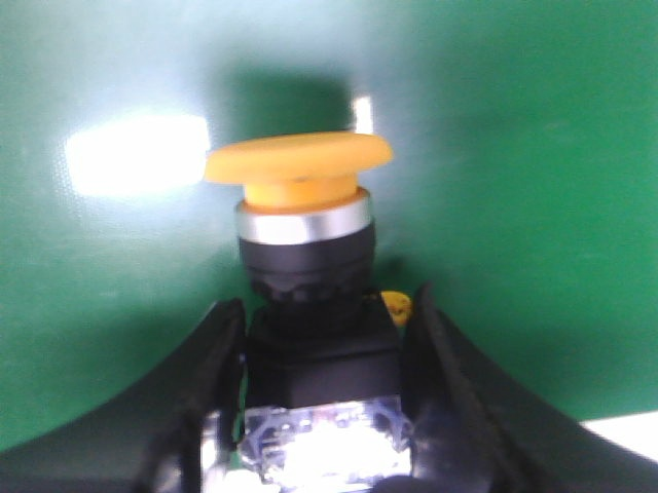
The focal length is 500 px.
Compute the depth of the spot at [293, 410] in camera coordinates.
That's 0.107 metres.
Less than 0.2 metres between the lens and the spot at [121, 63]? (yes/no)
Yes.
